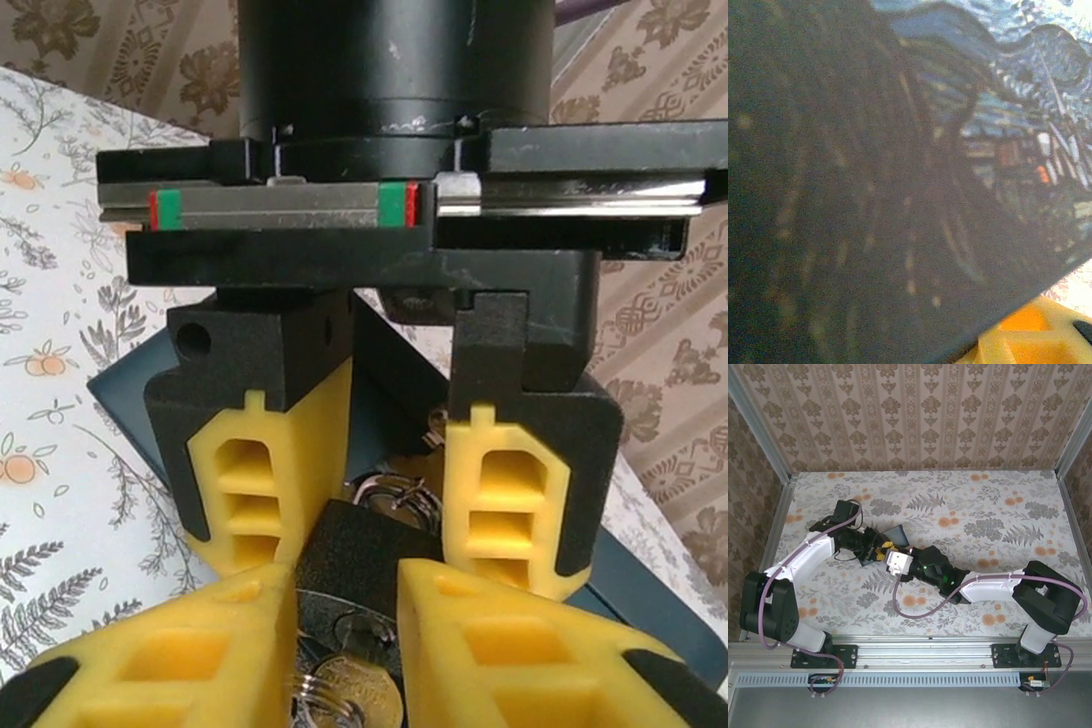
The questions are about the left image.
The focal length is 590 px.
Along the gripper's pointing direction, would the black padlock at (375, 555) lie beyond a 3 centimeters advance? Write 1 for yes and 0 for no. 0
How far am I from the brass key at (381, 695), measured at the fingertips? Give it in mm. 23 millimeters
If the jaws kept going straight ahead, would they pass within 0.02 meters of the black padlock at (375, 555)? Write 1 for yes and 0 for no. 1
